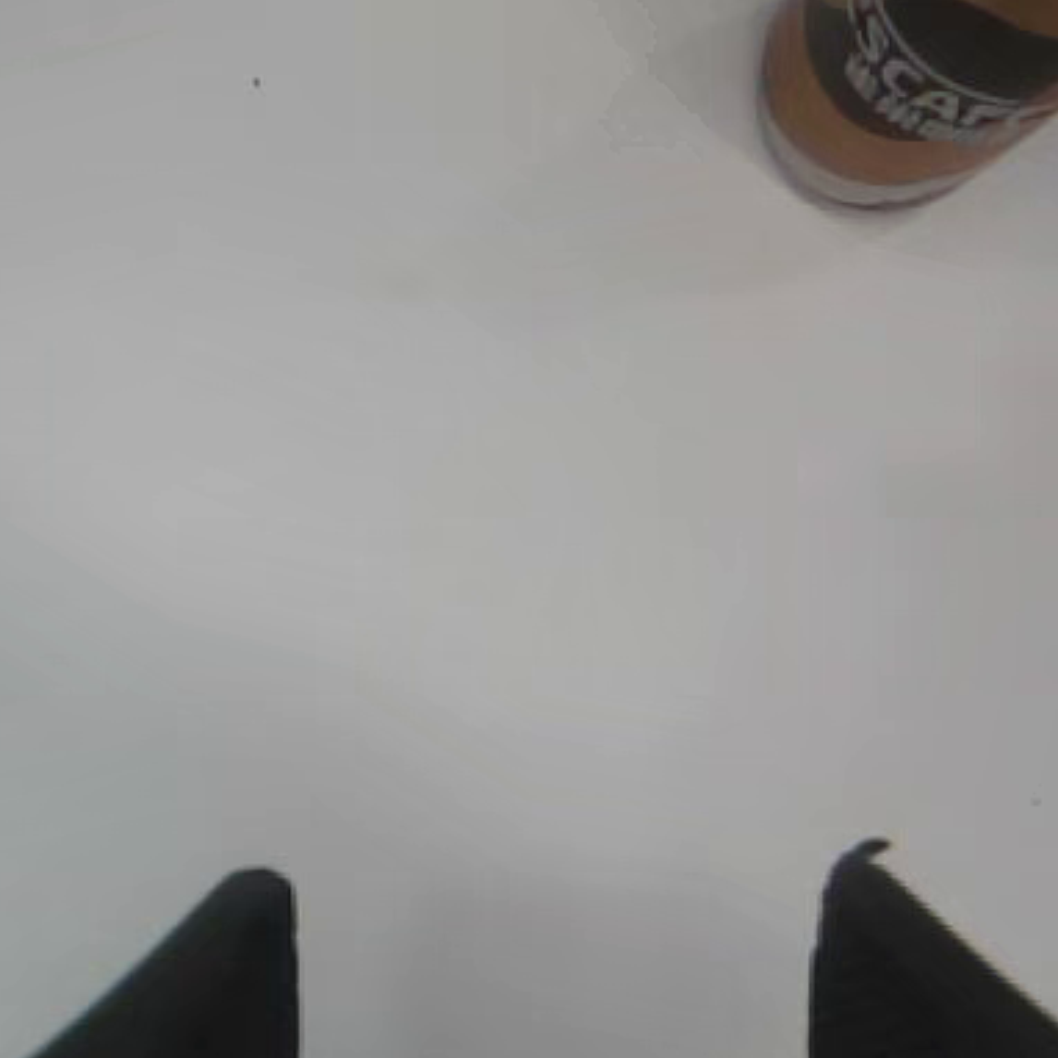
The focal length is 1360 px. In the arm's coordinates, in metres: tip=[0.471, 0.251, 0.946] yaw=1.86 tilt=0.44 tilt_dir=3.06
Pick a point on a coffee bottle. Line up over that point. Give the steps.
Coffee bottle: at (898, 90)
Going straight down, the gripper lands at: (409, 778)
Error right in the picture ≈ 0.087 m
Error up in the picture ≈ 0.135 m
Picture right, in the arm's axes = (cos(yaw), sin(yaw)) = (cos(1.86), sin(1.86)) = (-0.285, 0.958)
Picture up, in the arm's axes = (-sin(yaw), cos(yaw)) = (-0.958, -0.285)
Move = error right * picture right + error up * picture up = 0.087 * (-0.285, 0.958) + 0.135 * (-0.958, -0.285) = (-0.154, 0.045) m
Goal = tip + move = (0.471, 0.251) + (-0.154, 0.045) = (0.317, 0.296) m
Distance to move = sqrt((-0.154)^2 + 0.045^2) = 0.160 m
Already lined up (within 0.02 m)? 0.160 >= 0.02, so no
